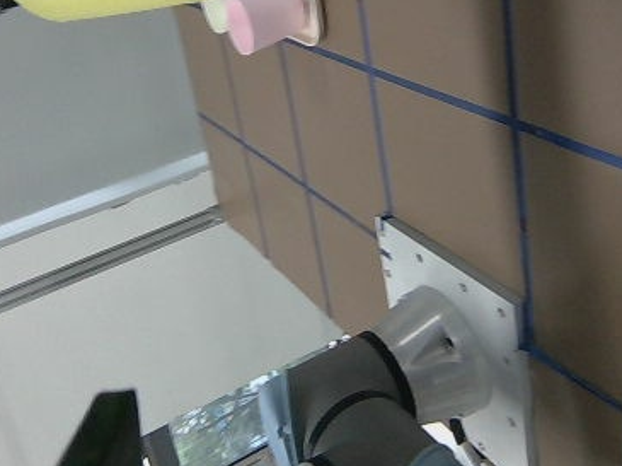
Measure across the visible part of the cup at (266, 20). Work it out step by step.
True span ~ 9.5 cm
Edge pixels: (229, 25), (305, 15)
Apparent span = sqrt((305 - 229)**2 + (25 - 15)**2) = 77 px
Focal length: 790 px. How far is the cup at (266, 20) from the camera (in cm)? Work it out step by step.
Depth = focal length * true span / apparent span = 790 * 9.5 / 77 = 97.5 cm
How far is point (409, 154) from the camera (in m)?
0.89
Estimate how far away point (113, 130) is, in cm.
213.6
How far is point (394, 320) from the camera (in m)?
0.89
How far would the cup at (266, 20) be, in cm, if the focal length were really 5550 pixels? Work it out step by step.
Depth = focal length * true span / apparent span = 5550 * 9.5 / 77 = 684.7 cm
